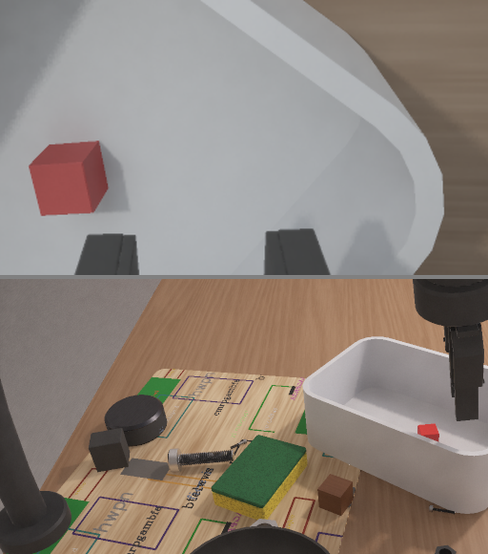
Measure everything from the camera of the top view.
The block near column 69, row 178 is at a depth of 20.3 cm.
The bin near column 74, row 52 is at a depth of 20.6 cm.
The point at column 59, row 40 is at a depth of 20.5 cm.
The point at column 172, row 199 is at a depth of 22.8 cm.
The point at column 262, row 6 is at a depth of 12.2 cm.
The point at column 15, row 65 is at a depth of 21.0 cm.
